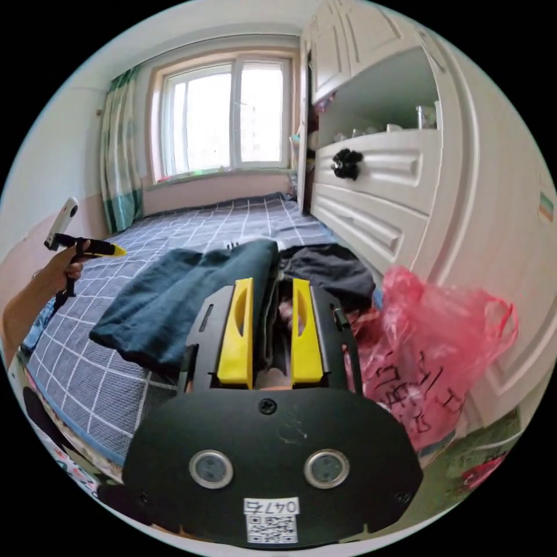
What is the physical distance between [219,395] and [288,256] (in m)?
0.489

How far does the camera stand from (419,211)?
33.7cm

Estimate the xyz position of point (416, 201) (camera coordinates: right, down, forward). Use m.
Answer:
(0.399, -0.237, 0.336)

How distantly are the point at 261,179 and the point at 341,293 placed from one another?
2.043 m

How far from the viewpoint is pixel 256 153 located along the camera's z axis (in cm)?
169.1

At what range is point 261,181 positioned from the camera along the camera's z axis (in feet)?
6.080

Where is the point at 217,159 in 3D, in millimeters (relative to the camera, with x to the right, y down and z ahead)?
(-803, -1572, 1642)

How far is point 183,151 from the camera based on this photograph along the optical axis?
1.476m

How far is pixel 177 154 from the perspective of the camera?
148.4cm

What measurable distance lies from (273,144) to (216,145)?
0.734 meters

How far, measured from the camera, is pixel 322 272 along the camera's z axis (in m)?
0.420

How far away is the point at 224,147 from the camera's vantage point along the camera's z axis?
1.563 m

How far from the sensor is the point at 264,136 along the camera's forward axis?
158.0 cm

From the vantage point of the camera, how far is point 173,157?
4.863ft

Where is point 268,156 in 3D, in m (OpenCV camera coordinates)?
(-0.150, -1.636, 1.746)
